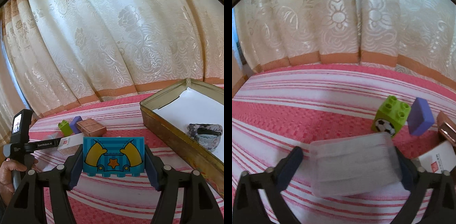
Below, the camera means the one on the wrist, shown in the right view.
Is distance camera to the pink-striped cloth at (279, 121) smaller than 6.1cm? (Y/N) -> N
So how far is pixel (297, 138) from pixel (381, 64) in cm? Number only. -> 23.5
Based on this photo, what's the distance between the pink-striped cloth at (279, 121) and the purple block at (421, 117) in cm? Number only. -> 19.5
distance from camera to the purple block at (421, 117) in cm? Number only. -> 10.2
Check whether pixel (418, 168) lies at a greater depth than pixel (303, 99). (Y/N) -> N
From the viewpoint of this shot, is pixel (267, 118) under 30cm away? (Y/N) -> Y
